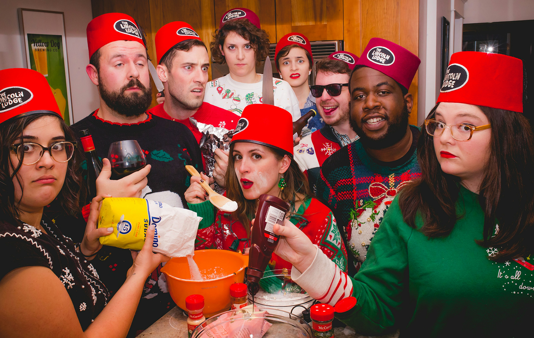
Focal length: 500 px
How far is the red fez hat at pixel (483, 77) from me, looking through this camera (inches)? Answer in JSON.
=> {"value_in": 42.2}
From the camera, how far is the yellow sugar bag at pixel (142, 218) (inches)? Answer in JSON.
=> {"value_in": 46.7}
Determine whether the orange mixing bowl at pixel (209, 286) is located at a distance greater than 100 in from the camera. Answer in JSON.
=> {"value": false}
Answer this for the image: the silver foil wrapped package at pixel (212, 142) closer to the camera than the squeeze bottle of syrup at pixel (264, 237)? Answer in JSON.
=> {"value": false}
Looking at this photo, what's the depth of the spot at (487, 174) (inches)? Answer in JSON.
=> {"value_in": 42.6}
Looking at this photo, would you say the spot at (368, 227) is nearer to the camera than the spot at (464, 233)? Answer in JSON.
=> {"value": false}
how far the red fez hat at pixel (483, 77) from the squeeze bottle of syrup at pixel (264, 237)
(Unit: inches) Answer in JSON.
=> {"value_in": 23.0}
